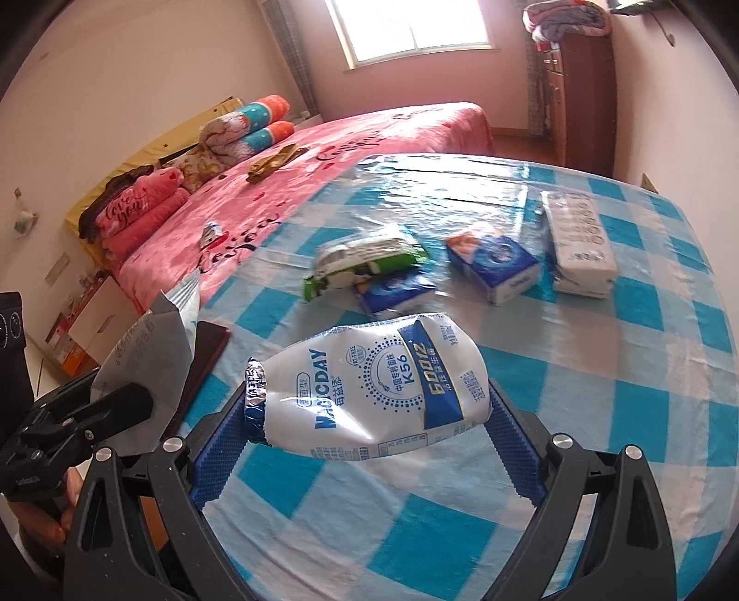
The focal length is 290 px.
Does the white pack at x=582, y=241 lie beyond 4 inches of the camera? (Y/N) Y
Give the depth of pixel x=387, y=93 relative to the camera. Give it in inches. about 87.1 inches
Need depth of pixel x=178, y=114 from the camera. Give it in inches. about 62.3 inches
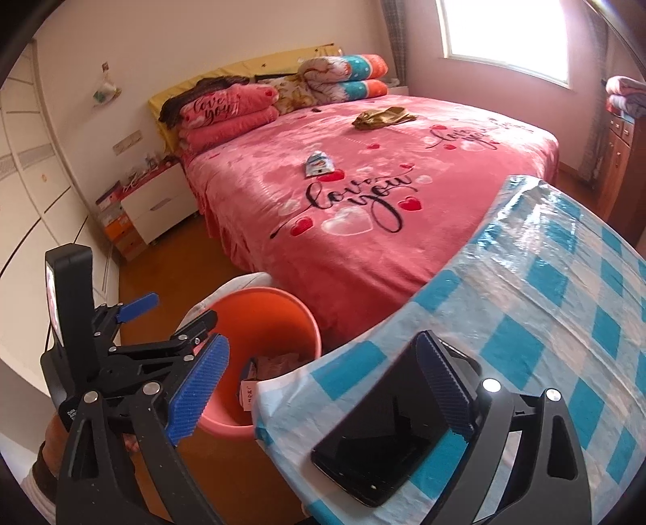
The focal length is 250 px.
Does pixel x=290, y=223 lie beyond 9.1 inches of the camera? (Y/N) Y
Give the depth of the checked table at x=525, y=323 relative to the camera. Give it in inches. about 6.9 inches
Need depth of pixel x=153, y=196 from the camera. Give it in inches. about 52.4 inches
